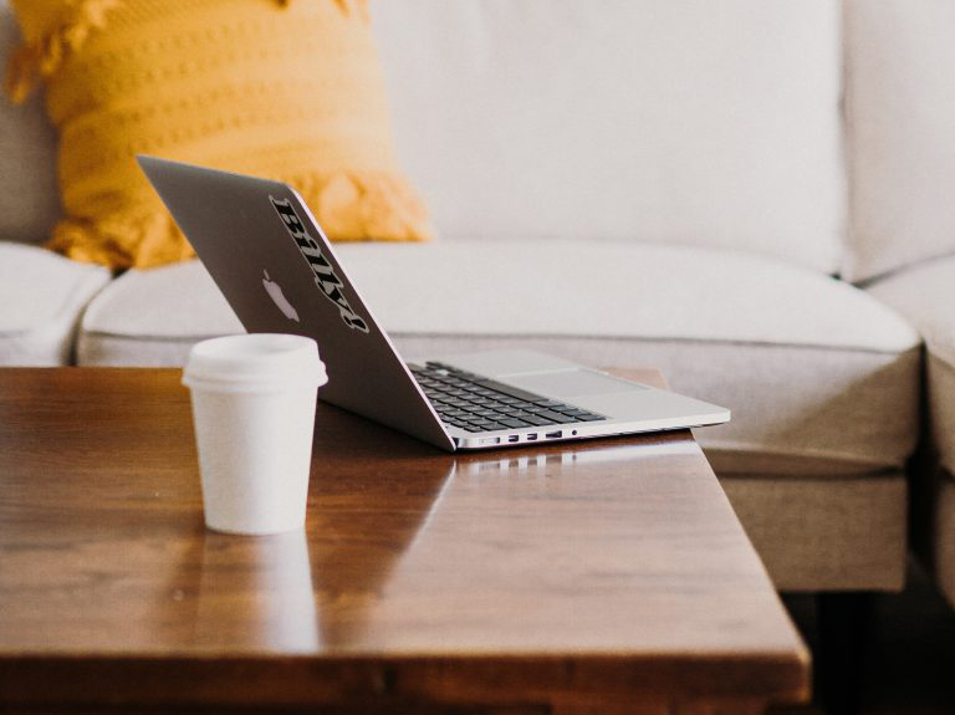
The distance between the lens and the plastic cup lid located at column 254, row 363 is 1.09m.
Comparing the real dimensions of the plastic cup lid located at column 254, row 363 and the white paper coffee cup located at column 255, row 428, the bigger is the white paper coffee cup.
Depth-wise, of the white paper coffee cup located at column 255, row 428 and the laptop located at column 367, row 359, the nearer is the white paper coffee cup.
The true length of the sofa seat cushion located at column 608, row 315, not its pixel size, is 0.80m.
Between the sofa seat cushion located at column 608, row 315 and the laptop located at column 367, row 359, the distance is 0.62m.
